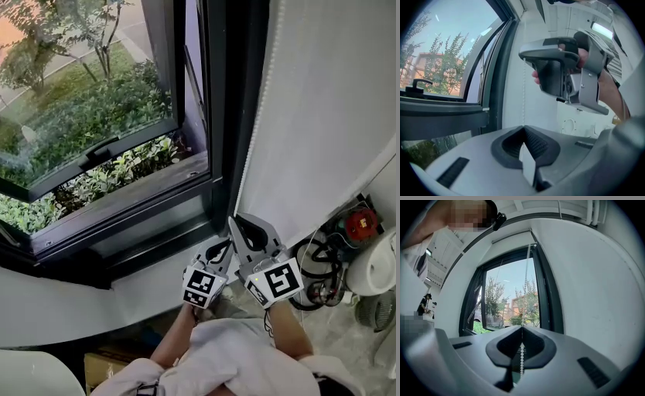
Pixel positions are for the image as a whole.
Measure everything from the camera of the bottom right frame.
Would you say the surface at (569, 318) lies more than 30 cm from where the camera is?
no

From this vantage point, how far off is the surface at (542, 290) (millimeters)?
290 mm

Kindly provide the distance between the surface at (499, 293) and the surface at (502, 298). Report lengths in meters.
0.076 m

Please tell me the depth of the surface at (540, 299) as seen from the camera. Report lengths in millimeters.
275 mm

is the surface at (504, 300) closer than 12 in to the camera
no

